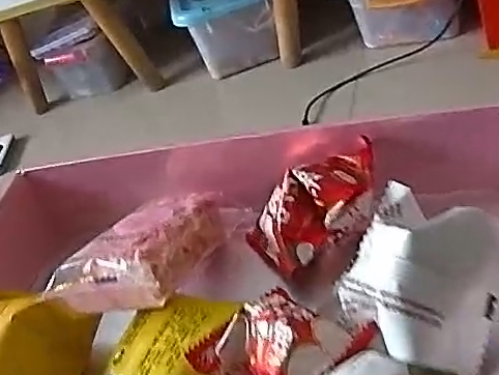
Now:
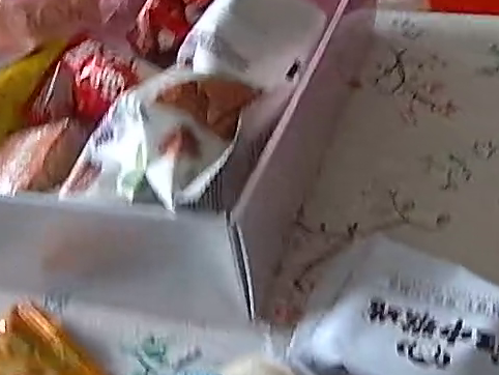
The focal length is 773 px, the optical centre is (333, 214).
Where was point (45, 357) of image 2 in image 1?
out of view
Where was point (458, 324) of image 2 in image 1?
out of view
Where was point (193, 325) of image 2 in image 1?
out of view
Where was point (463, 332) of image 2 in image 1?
out of view
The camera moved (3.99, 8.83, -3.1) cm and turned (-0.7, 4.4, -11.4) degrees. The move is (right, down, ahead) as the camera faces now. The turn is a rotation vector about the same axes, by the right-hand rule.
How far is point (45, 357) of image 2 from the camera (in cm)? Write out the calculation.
Match in image 1: out of view, so can't triangulate
Depth by eye ≈ 21.7 cm
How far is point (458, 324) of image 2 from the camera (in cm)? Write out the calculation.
Match in image 1: out of view, so can't triangulate
Depth by eye ≈ 21.2 cm
